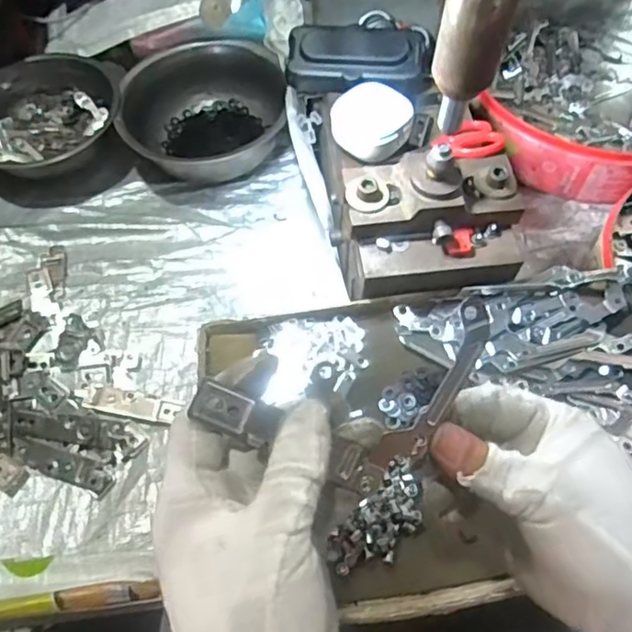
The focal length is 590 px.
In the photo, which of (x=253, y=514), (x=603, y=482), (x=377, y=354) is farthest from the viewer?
(x=377, y=354)

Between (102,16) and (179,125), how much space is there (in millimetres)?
127

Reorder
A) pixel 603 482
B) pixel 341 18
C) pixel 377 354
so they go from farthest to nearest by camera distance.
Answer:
pixel 341 18 > pixel 377 354 > pixel 603 482

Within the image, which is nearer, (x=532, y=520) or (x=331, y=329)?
(x=532, y=520)

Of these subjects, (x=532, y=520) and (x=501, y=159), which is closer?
(x=532, y=520)

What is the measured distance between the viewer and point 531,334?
40.6cm

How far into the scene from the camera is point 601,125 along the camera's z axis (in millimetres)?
593

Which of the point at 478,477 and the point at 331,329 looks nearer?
the point at 478,477

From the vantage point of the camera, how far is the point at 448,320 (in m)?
0.414

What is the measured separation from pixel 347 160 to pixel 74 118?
11.66 inches

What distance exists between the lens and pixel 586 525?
0.233m

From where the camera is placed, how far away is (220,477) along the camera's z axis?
0.811 ft

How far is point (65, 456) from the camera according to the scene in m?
0.433

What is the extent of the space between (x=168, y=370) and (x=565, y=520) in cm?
32.4

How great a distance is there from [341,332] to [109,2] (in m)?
0.427

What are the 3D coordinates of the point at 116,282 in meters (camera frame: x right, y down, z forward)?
(-0.172, -0.029, 0.512)

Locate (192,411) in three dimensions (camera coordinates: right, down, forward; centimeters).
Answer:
(-5.2, 4.0, 25.0)

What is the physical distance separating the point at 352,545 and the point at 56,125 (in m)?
0.475

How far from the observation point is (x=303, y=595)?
0.215m

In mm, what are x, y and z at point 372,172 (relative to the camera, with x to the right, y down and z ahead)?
(40, -101, 418)

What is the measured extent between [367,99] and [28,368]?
1.068 feet

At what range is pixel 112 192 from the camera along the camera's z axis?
1.824 ft

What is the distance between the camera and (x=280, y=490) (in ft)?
0.739
